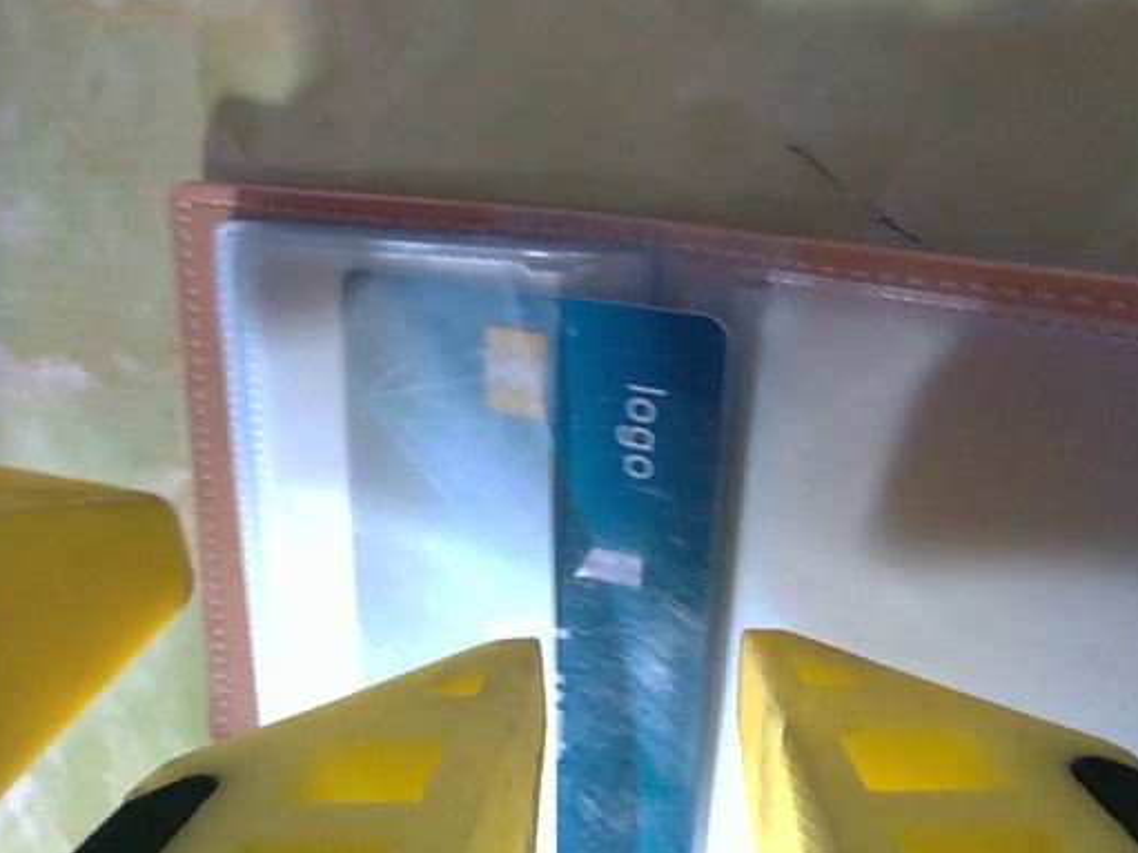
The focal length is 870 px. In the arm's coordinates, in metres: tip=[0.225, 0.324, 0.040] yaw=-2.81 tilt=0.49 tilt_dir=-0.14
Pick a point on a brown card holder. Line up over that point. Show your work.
Brown card holder: pixel (201, 471)
Spot straight below the gripper: (696, 607)
Error right in the picture: about -0.094 m
Error up in the picture: about 0.003 m
Picture right, in the arm's axes = (cos(yaw), sin(yaw)) = (cos(-2.81), sin(-2.81)) = (-0.946, -0.326)
Picture up, in the arm's axes = (-sin(yaw), cos(yaw)) = (0.326, -0.946)
Move = error right * picture right + error up * picture up = -0.094 * (-0.946, -0.326) + 0.003 * (0.326, -0.946) = (0.090, 0.028) m
Target = tip + move = (0.225, 0.324) + (0.090, 0.028) = (0.315, 0.352) m
Length of the move = sqrt(0.090^2 + 0.028^2) = 0.094 m
Lined up before the move (within 0.02 m)? 0.094 >= 0.02, so no
